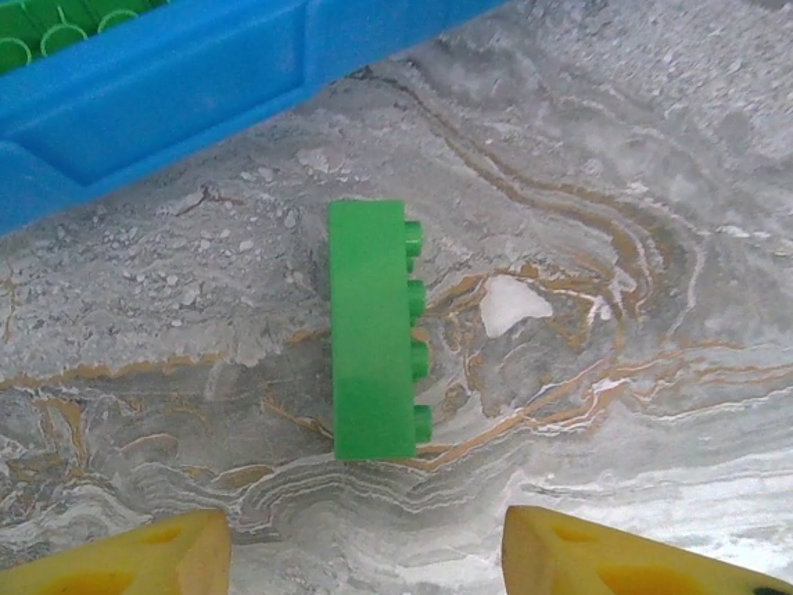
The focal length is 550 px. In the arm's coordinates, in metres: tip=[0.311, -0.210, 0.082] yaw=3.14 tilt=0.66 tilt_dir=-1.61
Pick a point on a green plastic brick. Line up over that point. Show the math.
Green plastic brick: at (370, 330)
Spot straight below the gripper: (356, 503)
Error right in the image ~ 0.003 m
Error up in the image ~ 0.043 m
Image right, in the arm's axes = (cos(yaw), sin(yaw)) = (cos(3.14), sin(3.14)) = (-1.000, 0.002)
Image up, in the arm's axes = (-sin(yaw), cos(yaw)) = (-0.002, -1.000)
Move = error right * image right + error up * image up = 0.003 * (-1.000, 0.002) + 0.043 * (-0.002, -1.000) = (-0.003, -0.043) m
New position = tip + move = (0.311, -0.210) + (-0.003, -0.043) = (0.308, -0.253) m
Length of the move = sqrt((-0.003)**2 + (-0.043)**2) = 0.043 m
Lined up before the move (within 0.02 m)? 0.043 >= 0.02, so no
